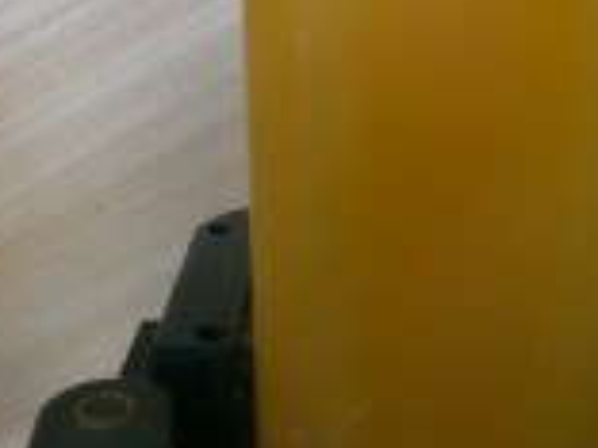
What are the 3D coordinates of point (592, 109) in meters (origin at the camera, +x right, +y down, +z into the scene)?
(0.021, -0.008, 0.058)

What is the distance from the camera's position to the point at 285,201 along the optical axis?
0.063 metres

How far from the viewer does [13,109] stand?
181 mm

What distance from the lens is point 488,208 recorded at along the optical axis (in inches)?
2.33

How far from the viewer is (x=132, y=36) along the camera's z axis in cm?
17.8

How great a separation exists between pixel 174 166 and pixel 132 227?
1.7cm

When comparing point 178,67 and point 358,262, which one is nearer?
point 358,262

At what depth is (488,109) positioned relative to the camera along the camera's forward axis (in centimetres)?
5.7

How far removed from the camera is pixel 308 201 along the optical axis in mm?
62

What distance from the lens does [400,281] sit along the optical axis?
6.1 centimetres

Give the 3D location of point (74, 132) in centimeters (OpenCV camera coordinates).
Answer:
(-4.9, -2.0, 18.3)

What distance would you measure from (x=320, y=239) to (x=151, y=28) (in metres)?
0.127

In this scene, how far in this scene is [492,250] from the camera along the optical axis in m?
0.060

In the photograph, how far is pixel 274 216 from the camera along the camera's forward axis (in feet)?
0.213

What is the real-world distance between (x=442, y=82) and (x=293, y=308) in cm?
2.1

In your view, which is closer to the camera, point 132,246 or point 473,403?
point 473,403

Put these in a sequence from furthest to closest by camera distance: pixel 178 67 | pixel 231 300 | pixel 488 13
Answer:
pixel 178 67 → pixel 231 300 → pixel 488 13

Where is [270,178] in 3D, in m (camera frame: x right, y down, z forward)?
(-0.002, -0.004, 0.064)

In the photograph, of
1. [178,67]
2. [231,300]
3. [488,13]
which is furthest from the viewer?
[178,67]

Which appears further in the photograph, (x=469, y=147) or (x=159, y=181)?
(x=159, y=181)
